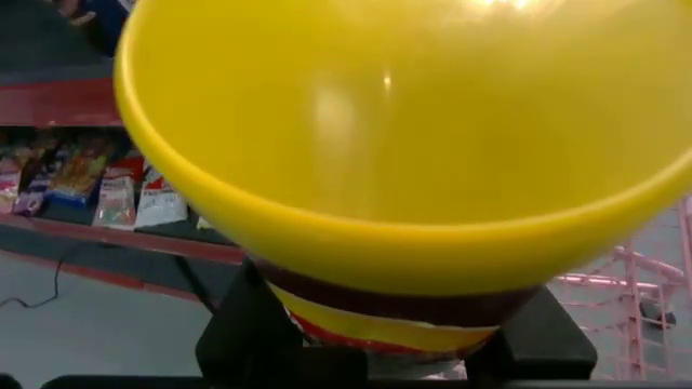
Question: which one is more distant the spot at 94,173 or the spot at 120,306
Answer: The spot at 120,306

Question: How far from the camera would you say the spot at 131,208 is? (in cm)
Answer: 77.5 cm

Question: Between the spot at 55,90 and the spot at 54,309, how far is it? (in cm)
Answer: 145.4 cm

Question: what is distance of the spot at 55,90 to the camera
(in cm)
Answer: 30.0 cm

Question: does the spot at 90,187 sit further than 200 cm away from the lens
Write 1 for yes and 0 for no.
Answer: 0

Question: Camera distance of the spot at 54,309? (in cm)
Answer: 134.8 cm

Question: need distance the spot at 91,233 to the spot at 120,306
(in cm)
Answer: 57.6 cm

